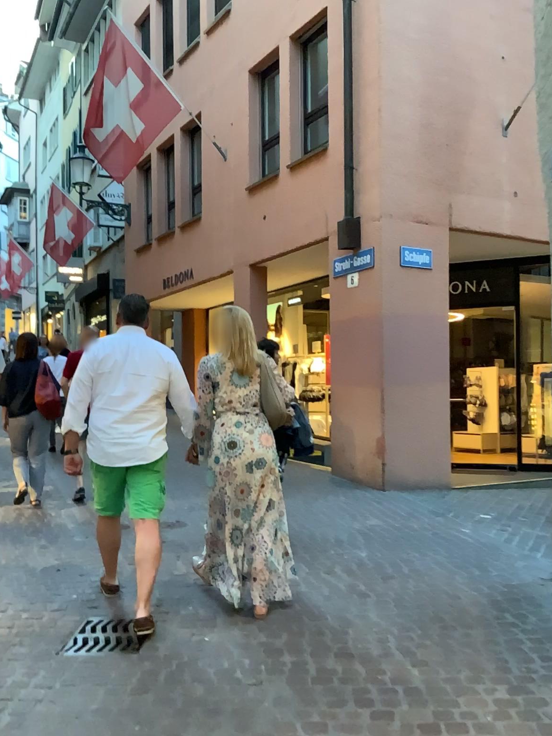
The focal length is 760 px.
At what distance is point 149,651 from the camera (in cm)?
352

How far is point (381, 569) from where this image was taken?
4767 mm

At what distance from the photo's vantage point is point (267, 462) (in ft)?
13.5

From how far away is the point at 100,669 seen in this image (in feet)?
10.9

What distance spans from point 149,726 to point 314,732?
1.99ft

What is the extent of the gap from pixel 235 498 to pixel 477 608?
4.64 feet

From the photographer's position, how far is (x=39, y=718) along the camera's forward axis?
2.86 m

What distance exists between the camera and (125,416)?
12.9ft

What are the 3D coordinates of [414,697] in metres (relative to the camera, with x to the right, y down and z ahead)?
(0.54, 1.30, 2.99)

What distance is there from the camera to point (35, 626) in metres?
3.84

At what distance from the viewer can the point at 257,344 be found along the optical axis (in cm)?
424

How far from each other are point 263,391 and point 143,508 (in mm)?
906

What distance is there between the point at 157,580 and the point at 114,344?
156 centimetres

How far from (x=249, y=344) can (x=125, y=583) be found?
1446 mm

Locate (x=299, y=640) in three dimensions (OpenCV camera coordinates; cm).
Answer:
(11, 131, 363)

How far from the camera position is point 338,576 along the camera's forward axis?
464 centimetres

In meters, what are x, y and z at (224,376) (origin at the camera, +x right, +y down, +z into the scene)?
(-0.28, 0.05, 4.17)
